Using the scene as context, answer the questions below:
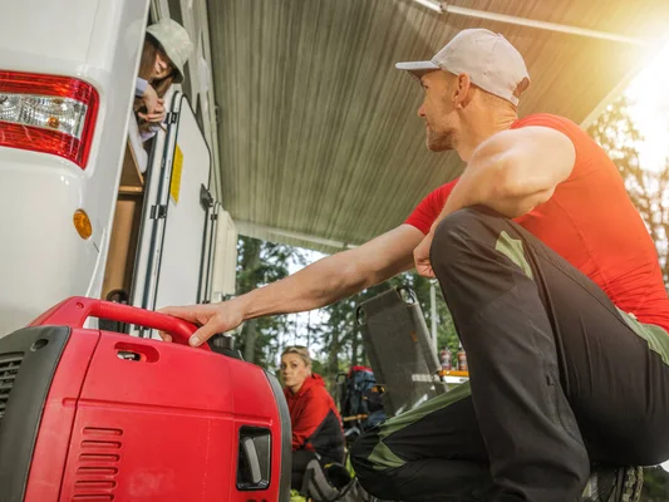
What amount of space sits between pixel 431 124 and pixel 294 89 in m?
3.30

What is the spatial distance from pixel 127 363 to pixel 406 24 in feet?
10.8

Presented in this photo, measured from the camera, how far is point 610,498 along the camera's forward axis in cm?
103

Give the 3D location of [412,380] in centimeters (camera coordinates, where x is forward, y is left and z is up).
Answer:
(356, -48, -79)

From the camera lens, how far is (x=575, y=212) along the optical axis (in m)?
1.19

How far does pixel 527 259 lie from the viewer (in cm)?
101

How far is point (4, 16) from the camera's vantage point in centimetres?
124

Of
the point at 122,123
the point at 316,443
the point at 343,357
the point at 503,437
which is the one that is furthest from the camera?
the point at 343,357

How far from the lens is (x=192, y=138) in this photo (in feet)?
8.89

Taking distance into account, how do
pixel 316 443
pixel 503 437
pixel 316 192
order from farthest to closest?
pixel 316 192, pixel 316 443, pixel 503 437

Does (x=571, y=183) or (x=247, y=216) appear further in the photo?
(x=247, y=216)

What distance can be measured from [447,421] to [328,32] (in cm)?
318

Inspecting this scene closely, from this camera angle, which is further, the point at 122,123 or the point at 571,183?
the point at 122,123

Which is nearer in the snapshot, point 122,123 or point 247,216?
point 122,123

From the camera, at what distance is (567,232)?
1209 mm

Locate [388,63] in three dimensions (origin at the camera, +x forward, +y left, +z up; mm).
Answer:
(4053, -375, 1307)

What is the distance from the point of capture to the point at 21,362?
80cm

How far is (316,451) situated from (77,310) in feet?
11.5

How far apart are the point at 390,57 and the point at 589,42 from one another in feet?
4.09

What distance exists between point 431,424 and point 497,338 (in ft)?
1.73

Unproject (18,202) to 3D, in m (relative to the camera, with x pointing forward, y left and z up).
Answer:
(1.12, 0.62, 0.09)

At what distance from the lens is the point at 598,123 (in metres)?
4.75

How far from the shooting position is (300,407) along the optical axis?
4433mm
